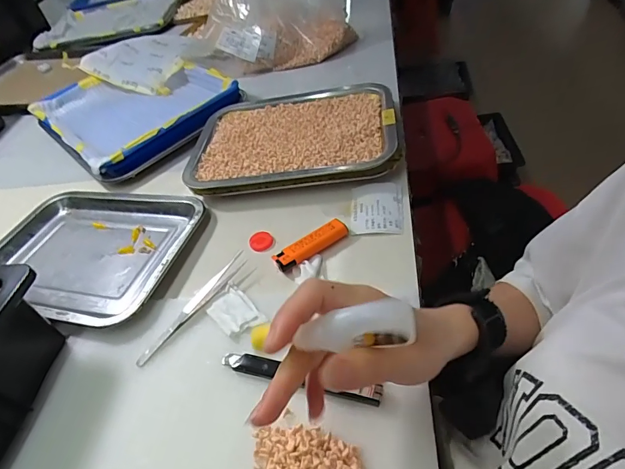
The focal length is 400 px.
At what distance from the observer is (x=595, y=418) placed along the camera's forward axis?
188mm

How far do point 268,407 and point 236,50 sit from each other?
2.095 ft

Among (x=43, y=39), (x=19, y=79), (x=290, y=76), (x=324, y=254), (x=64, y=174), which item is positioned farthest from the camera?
(x=43, y=39)

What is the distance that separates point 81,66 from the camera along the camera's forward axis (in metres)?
0.760

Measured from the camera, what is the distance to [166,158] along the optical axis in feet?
1.898

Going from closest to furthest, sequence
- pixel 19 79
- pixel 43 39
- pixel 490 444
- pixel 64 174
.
pixel 490 444 → pixel 64 174 → pixel 19 79 → pixel 43 39

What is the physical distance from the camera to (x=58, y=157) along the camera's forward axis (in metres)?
0.637

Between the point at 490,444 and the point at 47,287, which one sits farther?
the point at 47,287

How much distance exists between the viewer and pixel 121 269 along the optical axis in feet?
1.464

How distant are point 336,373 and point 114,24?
1185mm

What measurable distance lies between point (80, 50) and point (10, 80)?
168 millimetres

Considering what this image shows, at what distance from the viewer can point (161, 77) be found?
0.690 metres

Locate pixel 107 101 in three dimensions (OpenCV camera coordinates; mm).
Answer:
(-363, -234, 713)

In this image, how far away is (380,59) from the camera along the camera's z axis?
2.292ft

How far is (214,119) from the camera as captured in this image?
588 mm

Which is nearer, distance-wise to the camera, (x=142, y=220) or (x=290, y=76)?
(x=142, y=220)

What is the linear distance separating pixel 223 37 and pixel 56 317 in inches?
20.33

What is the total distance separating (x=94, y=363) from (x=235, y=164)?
0.861 ft

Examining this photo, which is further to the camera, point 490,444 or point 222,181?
point 222,181

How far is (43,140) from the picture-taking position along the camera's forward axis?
0.682 meters

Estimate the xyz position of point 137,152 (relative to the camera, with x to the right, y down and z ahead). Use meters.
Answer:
(-0.242, -0.113, 0.558)

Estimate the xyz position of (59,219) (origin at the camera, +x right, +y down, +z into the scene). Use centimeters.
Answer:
(-32.8, -2.0, 52.4)

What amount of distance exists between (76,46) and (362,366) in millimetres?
1060
